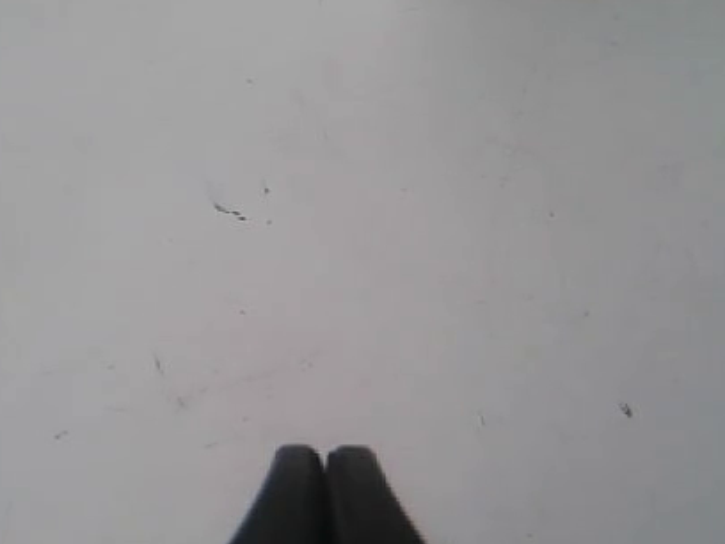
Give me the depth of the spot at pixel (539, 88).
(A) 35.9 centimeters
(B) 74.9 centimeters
(A)
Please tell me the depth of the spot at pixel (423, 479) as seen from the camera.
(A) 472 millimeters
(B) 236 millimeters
(B)
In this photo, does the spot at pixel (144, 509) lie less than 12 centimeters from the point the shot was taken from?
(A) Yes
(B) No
(B)
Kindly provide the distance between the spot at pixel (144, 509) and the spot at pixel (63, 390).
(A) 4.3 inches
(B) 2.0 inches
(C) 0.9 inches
(B)
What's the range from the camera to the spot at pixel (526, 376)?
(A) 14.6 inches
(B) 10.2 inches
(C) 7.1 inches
(B)
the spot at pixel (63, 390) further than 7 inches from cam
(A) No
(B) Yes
(B)
